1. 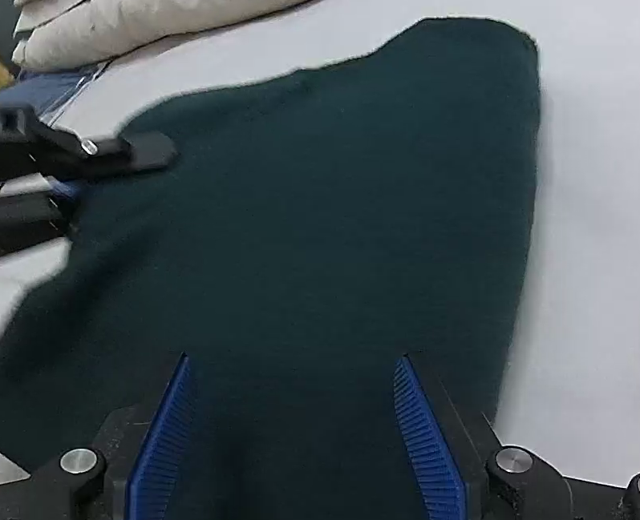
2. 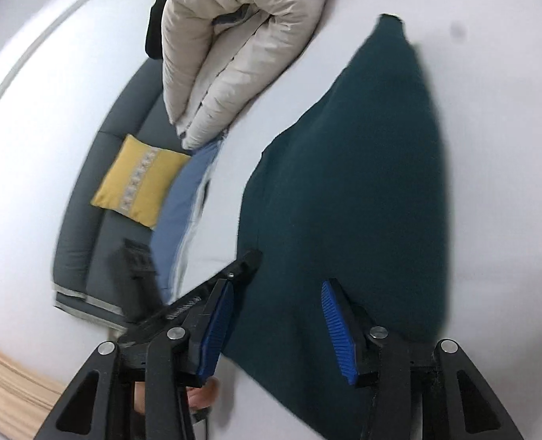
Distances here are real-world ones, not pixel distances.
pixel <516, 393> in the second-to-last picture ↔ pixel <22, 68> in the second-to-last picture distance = 45 inches
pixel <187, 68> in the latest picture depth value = 24 inches
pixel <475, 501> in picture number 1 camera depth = 3 inches
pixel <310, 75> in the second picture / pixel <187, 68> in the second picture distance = 19 inches
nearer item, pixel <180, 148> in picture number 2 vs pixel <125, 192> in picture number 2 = Pixel <125, 192> in picture number 2
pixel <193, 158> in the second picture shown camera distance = 37 inches
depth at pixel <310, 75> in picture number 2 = 13 inches
